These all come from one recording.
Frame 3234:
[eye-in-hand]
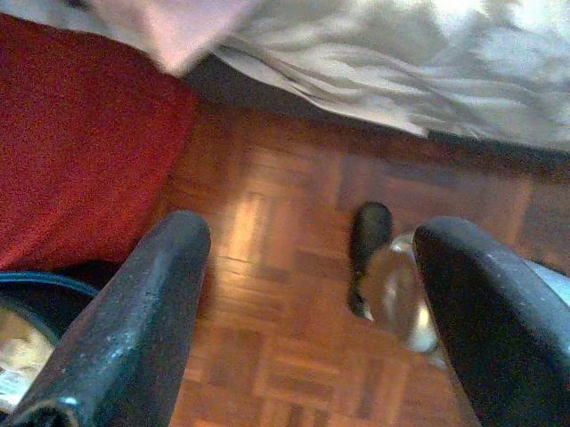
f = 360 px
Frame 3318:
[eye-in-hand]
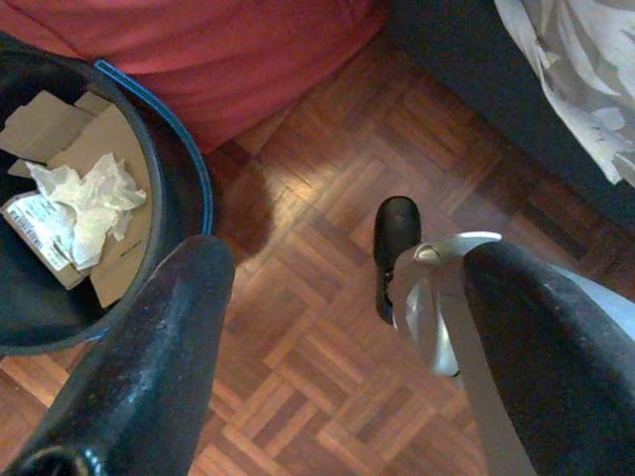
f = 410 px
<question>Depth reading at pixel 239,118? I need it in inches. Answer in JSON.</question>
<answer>{"estimate_in": 21.8}</answer>
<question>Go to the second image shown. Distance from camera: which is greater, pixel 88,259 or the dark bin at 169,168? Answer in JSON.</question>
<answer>{"estimate": "pixel 88,259"}</answer>
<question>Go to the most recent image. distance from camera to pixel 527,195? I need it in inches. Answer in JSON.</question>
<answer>{"estimate_in": 24.1}</answer>
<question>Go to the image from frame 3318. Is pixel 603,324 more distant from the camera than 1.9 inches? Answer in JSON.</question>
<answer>{"estimate": true}</answer>
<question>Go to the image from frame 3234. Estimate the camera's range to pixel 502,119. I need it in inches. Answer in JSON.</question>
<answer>{"estimate_in": 14.9}</answer>
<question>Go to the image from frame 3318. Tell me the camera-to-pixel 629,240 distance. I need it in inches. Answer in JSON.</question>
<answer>{"estimate_in": 23.7}</answer>
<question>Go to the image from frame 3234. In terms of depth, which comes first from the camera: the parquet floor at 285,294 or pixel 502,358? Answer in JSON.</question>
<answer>{"estimate": "pixel 502,358"}</answer>
